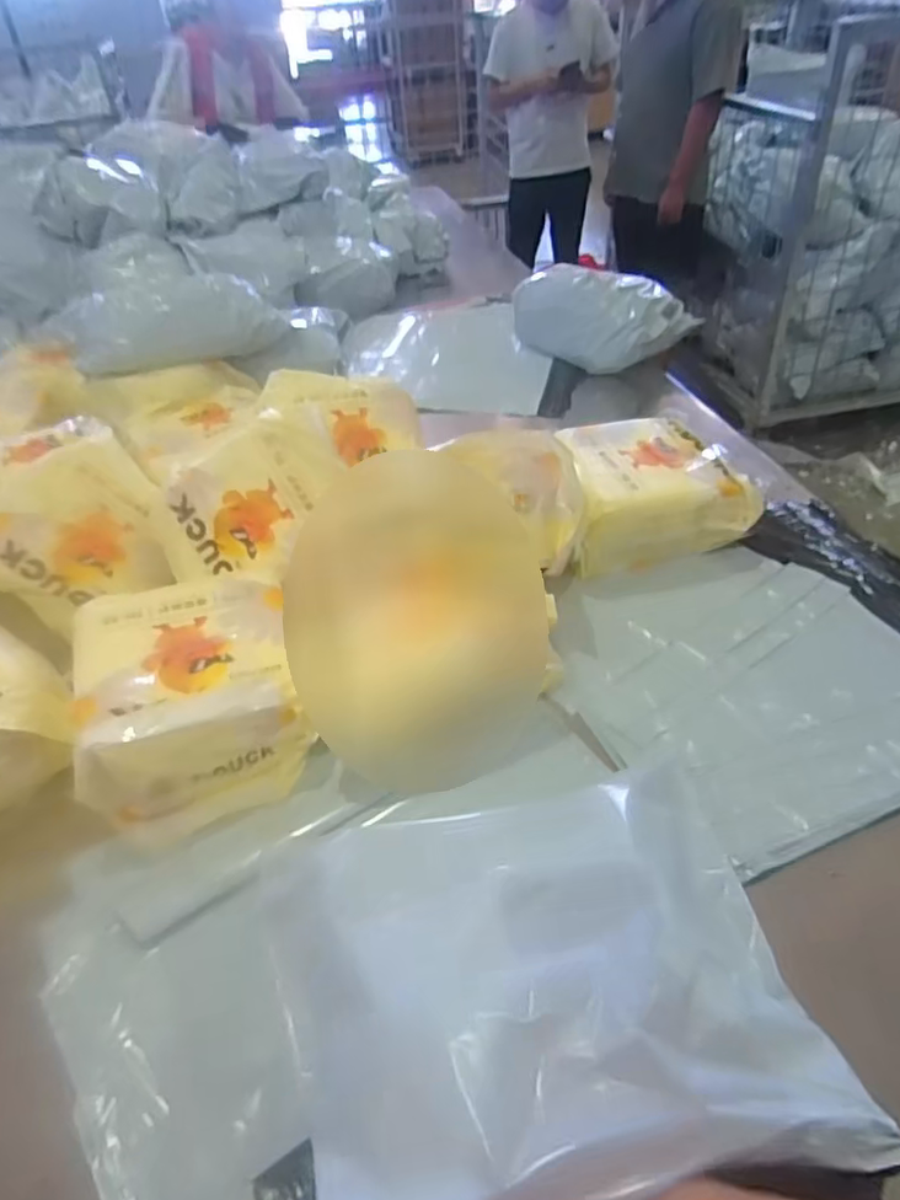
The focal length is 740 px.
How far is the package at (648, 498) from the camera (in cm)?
105.9
